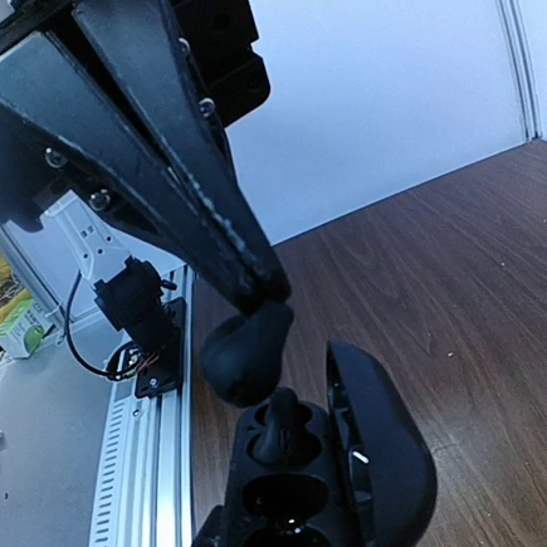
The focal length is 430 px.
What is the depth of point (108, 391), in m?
0.569
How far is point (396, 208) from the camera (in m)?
0.657
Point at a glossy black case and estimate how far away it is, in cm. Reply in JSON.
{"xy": [374, 465], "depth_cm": 6.1}
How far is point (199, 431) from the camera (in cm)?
45.0
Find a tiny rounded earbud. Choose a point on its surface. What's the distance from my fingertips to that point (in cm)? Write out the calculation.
Where the fingertips would meet: pixel (286, 527), depth ≈ 9.2 cm
Tiny rounded earbud: pixel (245, 355), depth ≈ 6.9 cm
Ahead = object depth - fingertip depth = 6.9 - 9.2 = -2.3 cm
Right of the fingertips ≈ -0.7 cm
Down from the fingertips ≈ -4.5 cm
Distance = sqrt(ahead^2 + right^2 + down^2) = sqrt((-2.3)^2 + (-0.7)^2 + (-4.5)^2) = 5.1 cm
